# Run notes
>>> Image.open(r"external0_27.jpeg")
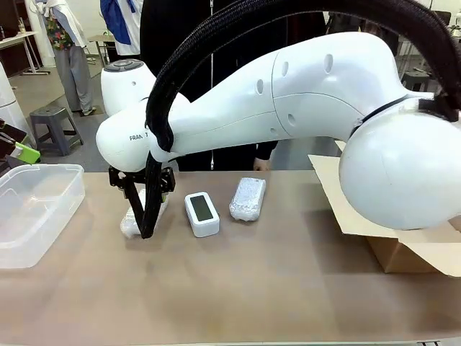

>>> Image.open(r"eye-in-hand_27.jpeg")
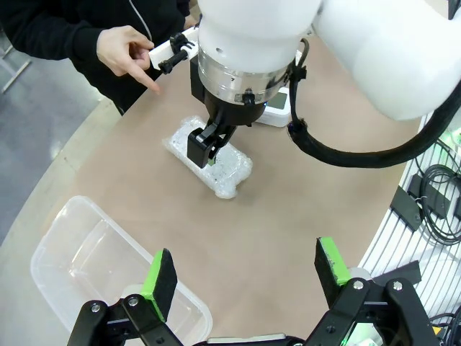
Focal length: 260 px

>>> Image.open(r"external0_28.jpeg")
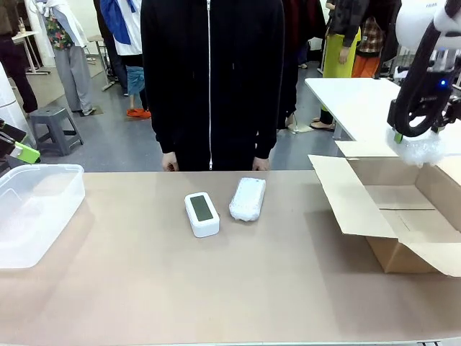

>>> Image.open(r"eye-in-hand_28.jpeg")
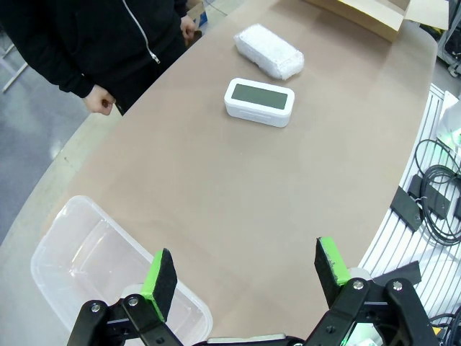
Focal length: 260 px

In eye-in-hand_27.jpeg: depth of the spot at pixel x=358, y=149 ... 495 mm.
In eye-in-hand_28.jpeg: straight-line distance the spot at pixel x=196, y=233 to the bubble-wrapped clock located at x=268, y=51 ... 413 mm.
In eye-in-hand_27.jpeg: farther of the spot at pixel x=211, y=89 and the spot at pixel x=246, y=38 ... The spot at pixel x=211, y=89.
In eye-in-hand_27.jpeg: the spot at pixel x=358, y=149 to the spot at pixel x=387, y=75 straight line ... 400 mm.
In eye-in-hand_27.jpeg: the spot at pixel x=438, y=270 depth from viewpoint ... 515 mm.
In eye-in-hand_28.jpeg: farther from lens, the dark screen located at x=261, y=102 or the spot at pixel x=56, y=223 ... The dark screen located at x=261, y=102.
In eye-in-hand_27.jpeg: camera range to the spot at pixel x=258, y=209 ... 476 mm.
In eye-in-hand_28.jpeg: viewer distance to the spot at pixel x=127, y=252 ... 475 mm.
